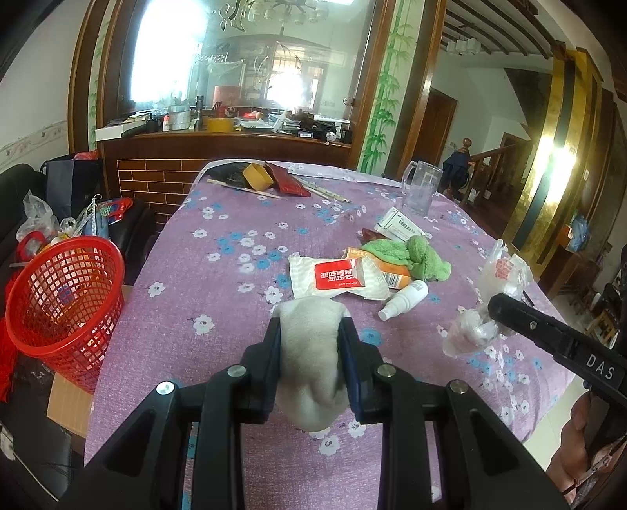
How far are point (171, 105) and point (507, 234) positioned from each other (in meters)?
2.579

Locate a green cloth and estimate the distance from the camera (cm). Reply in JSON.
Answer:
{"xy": [412, 257], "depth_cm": 36.0}

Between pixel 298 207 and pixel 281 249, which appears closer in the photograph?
pixel 281 249

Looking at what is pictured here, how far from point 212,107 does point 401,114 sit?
0.883 meters

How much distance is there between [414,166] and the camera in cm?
62.6

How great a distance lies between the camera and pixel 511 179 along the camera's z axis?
2326 mm

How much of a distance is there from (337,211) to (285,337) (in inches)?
18.18

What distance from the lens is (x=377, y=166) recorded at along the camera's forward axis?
1.135 metres

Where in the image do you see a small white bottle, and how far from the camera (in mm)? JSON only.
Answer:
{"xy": [404, 298], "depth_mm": 292}

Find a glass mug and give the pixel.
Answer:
[421,188]

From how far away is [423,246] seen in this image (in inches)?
13.64

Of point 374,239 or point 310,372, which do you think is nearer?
point 310,372

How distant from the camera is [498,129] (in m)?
3.420

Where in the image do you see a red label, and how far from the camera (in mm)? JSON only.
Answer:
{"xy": [337, 277], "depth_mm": 299}

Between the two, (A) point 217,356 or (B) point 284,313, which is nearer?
(B) point 284,313

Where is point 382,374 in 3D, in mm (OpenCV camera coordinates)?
(24, 39, 74)

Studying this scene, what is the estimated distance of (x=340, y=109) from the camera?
96.1cm

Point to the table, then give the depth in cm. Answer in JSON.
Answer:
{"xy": [220, 283], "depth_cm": 28.8}

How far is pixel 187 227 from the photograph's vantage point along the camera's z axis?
0.366 meters

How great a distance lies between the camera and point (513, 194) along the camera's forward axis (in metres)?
2.289

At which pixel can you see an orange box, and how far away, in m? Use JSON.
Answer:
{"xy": [396, 275], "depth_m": 0.332}

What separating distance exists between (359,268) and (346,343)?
0.211 meters

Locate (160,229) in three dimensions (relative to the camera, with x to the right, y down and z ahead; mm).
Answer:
(-738, -156, 993)
